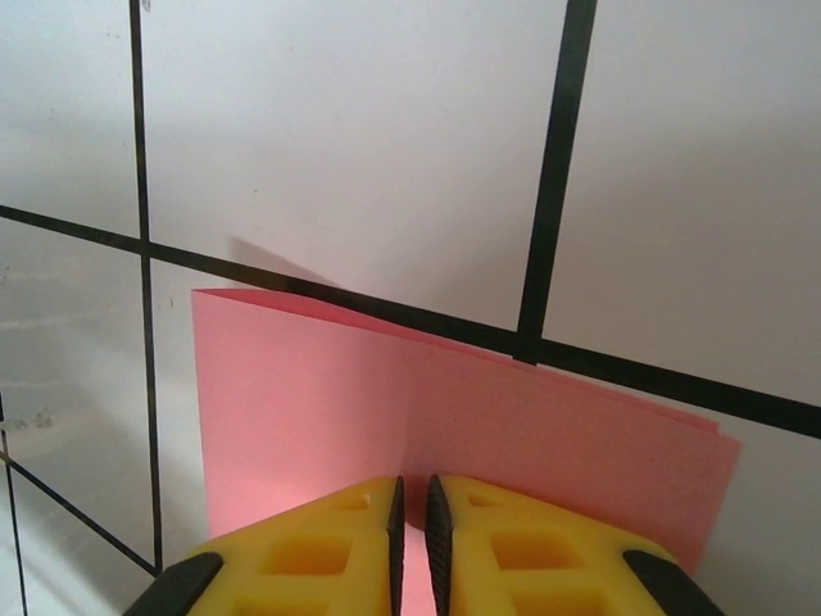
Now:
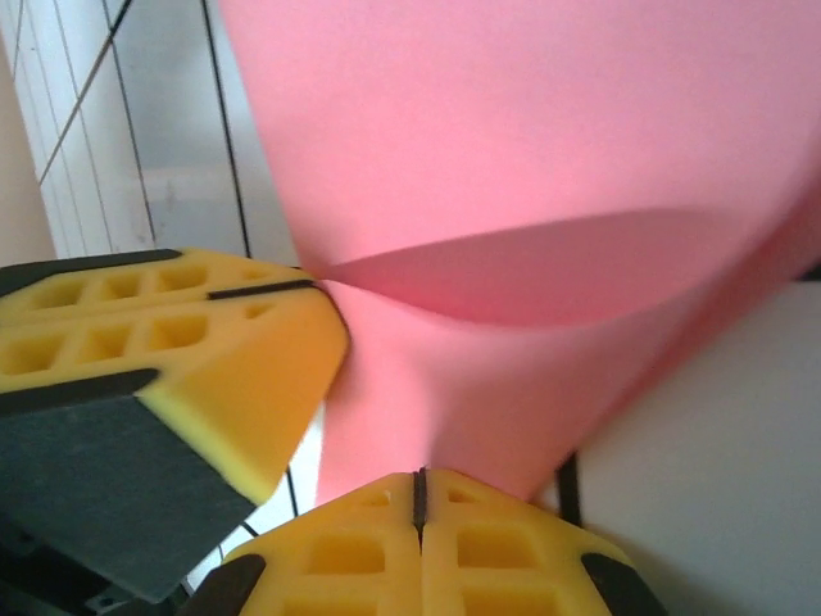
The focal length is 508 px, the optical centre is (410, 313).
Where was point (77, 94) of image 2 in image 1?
out of view
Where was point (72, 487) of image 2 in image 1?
out of view
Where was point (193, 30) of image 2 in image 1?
[126, 350]
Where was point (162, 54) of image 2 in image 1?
[68, 314]
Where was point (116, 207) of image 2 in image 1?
out of view
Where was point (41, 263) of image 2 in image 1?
out of view
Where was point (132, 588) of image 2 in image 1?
out of view
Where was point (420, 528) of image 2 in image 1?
on the gripper
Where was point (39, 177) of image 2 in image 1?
out of view
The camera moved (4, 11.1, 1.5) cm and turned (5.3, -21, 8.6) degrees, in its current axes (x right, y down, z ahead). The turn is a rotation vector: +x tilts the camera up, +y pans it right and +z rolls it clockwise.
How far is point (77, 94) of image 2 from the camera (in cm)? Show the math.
Match in image 1: out of view, so can't triangulate
Depth ≈ 27.8 cm
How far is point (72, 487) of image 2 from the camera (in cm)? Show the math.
Match in image 1: out of view, so can't triangulate
Depth ≈ 8.0 cm
